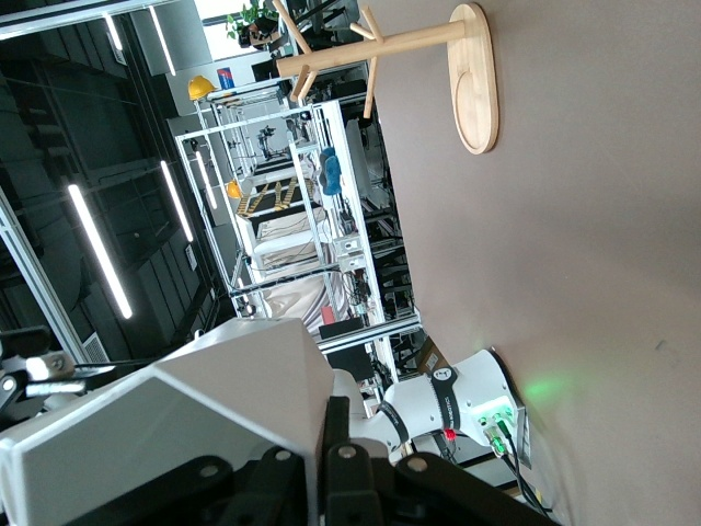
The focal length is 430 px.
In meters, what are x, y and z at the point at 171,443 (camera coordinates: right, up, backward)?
(-0.069, -0.068, -0.159)

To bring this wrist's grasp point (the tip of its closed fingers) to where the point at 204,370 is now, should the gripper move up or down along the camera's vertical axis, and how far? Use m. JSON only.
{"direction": "up", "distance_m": 0.021}

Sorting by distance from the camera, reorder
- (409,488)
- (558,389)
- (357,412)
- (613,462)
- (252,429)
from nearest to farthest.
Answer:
(409,488) < (252,429) < (613,462) < (558,389) < (357,412)

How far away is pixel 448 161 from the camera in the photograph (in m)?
0.904

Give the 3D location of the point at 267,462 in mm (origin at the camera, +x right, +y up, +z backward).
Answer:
(-23, -54, -114)

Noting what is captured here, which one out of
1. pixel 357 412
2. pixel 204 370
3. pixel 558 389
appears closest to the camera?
pixel 204 370

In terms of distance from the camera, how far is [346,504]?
0.293ft

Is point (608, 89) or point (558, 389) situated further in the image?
point (558, 389)

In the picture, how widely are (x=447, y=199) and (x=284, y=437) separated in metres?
0.909

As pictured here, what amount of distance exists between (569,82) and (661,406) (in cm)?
37.1

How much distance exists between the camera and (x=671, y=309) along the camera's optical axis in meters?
0.409

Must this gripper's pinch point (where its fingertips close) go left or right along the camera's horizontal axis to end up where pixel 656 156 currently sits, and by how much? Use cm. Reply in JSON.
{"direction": "right", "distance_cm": 28.5}

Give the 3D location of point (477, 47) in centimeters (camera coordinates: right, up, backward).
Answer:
(18.6, 32.7, -63.3)

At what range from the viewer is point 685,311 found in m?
0.395

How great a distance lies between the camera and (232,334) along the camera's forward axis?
0.191 meters

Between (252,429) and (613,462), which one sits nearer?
(252,429)

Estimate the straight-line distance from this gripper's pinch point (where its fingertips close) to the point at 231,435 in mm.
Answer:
42

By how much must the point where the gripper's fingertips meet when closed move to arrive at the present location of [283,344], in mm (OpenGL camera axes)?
(-19, 26, -18)

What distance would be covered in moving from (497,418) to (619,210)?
1.849 ft

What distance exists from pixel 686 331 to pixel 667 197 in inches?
5.13

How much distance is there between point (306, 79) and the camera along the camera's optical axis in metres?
0.644

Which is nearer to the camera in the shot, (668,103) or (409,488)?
(409,488)

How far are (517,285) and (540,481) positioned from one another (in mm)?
439

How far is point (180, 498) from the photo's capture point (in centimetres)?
9.8

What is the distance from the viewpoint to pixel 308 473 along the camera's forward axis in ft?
0.390

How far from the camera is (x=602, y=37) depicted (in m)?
0.404

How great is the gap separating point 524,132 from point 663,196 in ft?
0.797
